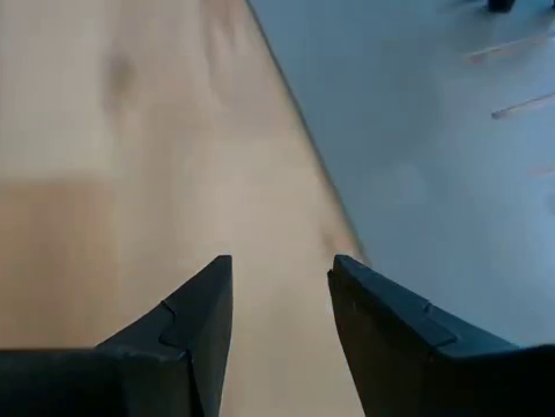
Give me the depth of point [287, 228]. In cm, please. 15.8 centimetres
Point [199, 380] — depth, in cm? 6.2 centimetres
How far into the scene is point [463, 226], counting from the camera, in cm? 17.0 centimetres
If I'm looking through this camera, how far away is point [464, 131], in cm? 18.6 centimetres
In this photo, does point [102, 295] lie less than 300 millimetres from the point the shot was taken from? yes
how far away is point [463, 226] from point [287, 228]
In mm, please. 78 millimetres
